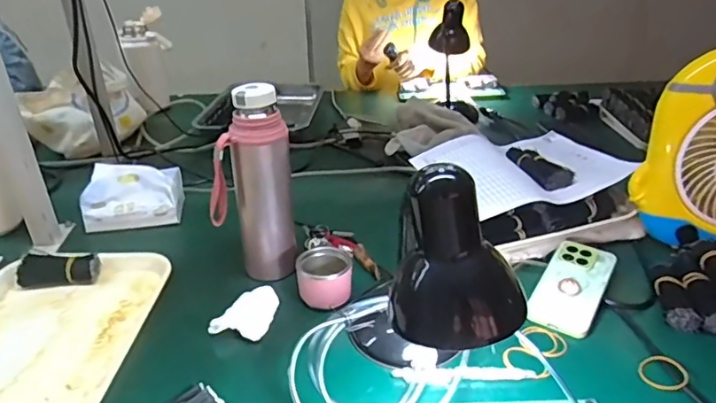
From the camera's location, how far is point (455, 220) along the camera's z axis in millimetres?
400

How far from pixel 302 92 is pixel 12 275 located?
33.45 inches

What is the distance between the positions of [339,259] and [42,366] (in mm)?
353

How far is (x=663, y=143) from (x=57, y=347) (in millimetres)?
807

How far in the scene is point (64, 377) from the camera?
56.9cm

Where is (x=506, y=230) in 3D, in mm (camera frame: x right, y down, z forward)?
(210, 40, 745)

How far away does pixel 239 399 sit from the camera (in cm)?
54.9

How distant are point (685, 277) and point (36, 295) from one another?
0.827 metres

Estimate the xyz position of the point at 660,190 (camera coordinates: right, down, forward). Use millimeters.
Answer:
(425, -16, 737)

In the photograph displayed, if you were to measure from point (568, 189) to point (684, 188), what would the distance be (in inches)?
6.21

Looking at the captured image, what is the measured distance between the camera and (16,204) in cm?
80.3

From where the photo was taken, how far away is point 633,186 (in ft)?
2.513

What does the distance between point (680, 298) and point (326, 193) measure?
54.9cm

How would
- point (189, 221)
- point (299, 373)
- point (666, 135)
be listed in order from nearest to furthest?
point (299, 373) < point (666, 135) < point (189, 221)

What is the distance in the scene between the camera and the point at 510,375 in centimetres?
56.8

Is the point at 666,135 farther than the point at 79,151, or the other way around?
the point at 79,151

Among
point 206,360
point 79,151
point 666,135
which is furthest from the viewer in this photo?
point 79,151

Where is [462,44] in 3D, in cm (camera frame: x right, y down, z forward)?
(26.9, -40.5, 133.5)

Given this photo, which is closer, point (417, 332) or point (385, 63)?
point (417, 332)

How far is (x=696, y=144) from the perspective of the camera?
2.305ft

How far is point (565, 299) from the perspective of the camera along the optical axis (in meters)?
0.649

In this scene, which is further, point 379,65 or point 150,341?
point 379,65

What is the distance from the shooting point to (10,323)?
65.4 cm
